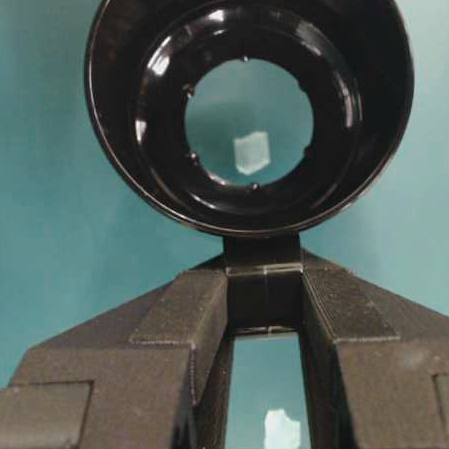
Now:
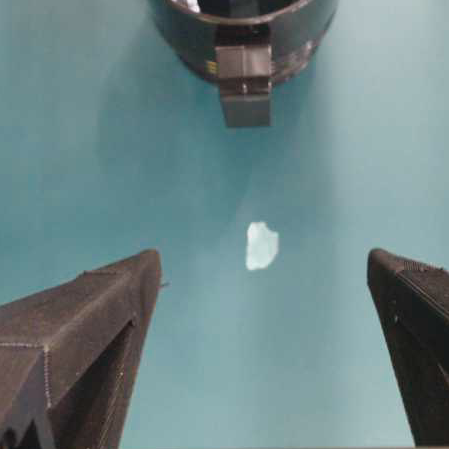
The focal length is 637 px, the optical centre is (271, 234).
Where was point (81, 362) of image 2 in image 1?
on the gripper
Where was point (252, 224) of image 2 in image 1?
[269, 411]
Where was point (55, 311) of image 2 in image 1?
on the gripper
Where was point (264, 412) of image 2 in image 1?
out of view
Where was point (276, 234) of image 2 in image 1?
[298, 422]
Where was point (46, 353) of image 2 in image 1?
on the gripper
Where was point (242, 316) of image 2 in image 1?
out of view
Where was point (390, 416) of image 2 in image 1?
out of view
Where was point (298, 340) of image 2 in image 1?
out of view
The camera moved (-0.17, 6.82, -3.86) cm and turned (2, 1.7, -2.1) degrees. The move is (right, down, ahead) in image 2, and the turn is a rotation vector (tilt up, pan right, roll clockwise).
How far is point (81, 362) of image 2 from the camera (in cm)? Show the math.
In image 1: it moves with the camera, so can't triangulate
Depth ≈ 10.7 cm
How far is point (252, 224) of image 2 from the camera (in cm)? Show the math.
In image 1: (269, 411)
Lens distortion: small
With the camera's turn undone = (269, 411) rotated by (-2, -1.7, 2.1) degrees = (243, 435)
Parallax in y = 435 - 224 = 211 px
Pixels from centre = 435 - 234 = 201 px
Depth = (focal length × move down - pixels from centre × move ahead) / parallax = (637 × 6.82 - 201 × (-3.86)) / 211 = (4344.34 - (-775.86)) / 211 = 5120.2 / 211 = 24.3 cm
